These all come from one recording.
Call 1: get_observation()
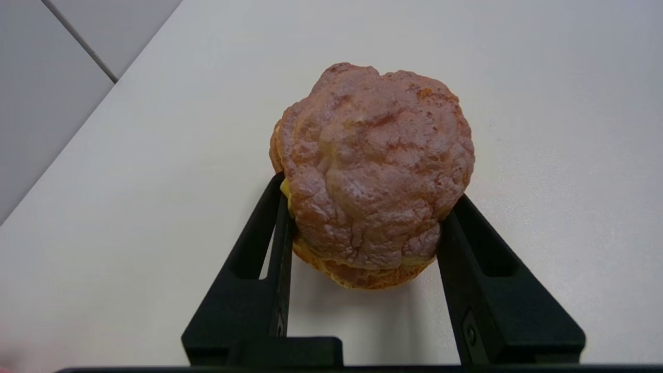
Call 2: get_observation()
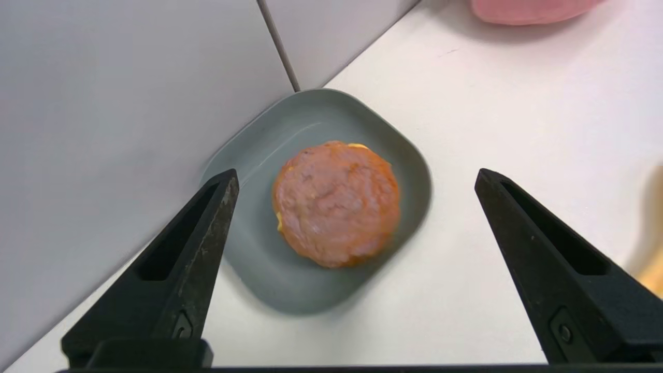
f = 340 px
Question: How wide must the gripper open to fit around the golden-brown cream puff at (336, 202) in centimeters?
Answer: 7.1

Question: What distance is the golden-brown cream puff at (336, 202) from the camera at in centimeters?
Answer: 18.2

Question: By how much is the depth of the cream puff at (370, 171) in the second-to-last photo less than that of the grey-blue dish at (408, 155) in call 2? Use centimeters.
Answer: 11.9

